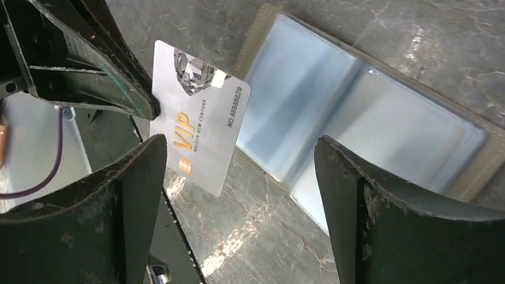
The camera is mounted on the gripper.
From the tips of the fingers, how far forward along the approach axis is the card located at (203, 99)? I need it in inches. 1.0 inches
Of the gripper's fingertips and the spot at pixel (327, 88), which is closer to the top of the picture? The spot at pixel (327, 88)
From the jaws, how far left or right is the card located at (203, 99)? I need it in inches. Left by 0.7 inches
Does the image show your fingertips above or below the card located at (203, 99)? Below
